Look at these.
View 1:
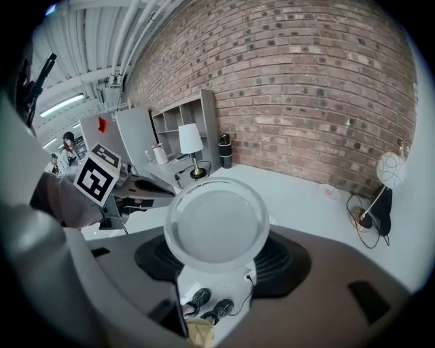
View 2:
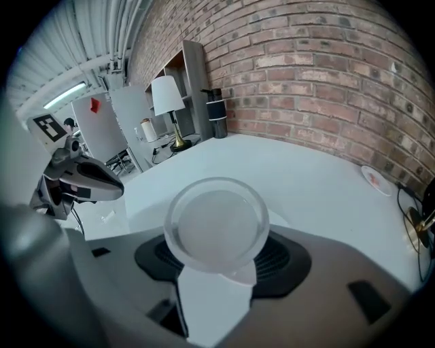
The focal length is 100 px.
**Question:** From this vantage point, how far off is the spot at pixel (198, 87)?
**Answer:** 460 millimetres

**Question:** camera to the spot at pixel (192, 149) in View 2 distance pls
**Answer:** 475 millimetres

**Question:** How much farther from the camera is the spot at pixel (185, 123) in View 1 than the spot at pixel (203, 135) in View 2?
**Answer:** 196 millimetres

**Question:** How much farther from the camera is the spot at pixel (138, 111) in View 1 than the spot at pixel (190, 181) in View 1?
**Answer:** 411 millimetres

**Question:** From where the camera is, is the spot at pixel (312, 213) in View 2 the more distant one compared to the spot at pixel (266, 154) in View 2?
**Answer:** no

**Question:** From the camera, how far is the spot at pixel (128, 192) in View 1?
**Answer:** 143 millimetres

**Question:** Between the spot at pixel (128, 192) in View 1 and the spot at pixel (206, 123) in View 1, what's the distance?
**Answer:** 665 millimetres

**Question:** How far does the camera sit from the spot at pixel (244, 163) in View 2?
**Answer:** 311 millimetres

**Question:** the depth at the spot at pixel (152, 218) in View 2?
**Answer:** 189 millimetres

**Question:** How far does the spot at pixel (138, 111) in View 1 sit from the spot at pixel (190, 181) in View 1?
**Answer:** 1435 millimetres

